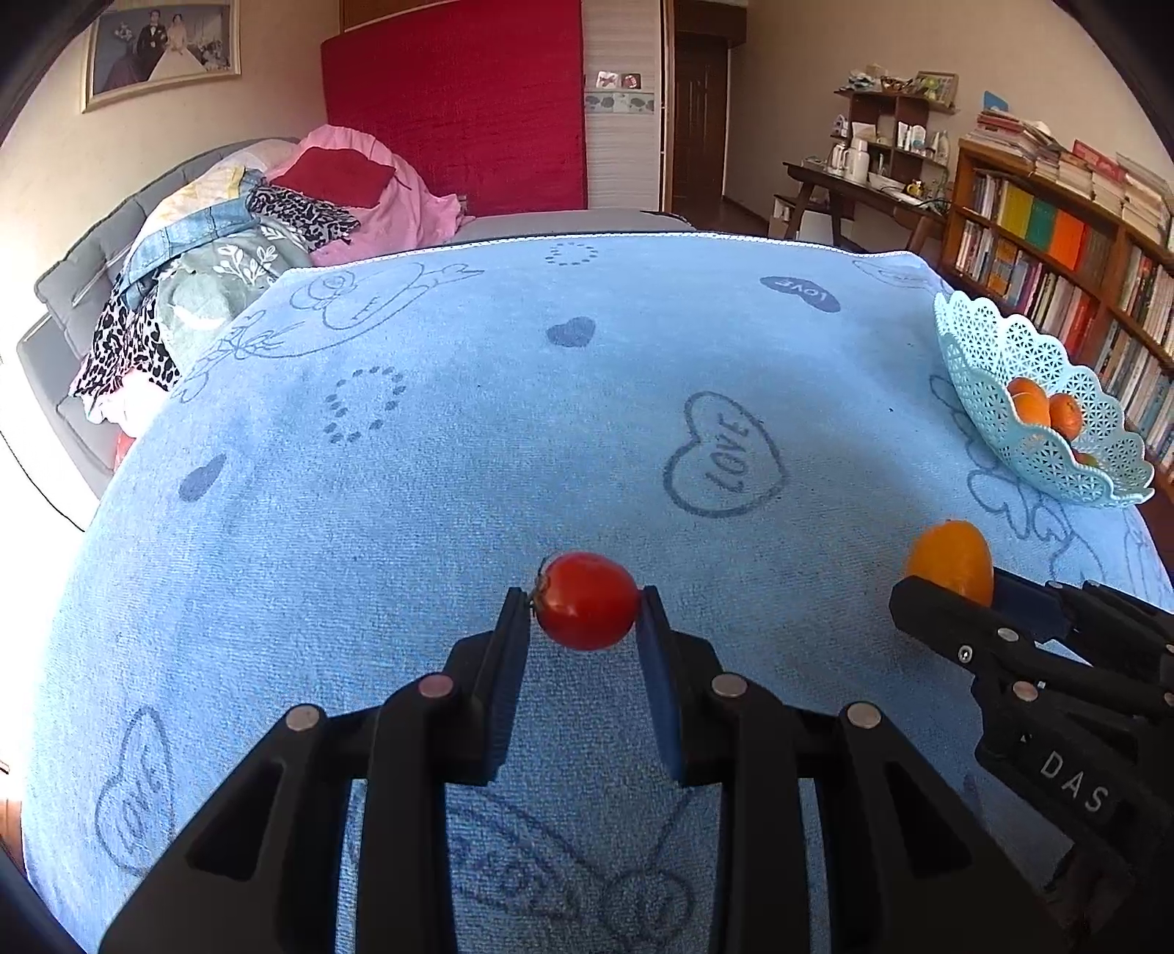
3D distance between the orange fruit near (x=952, y=555) and the red tomato near (x=585, y=597): 5 inches
grip width for the red tomato near (x=585, y=597): 1 inch
the orange fruit near (x=952, y=555) distance from lens: 4 inches
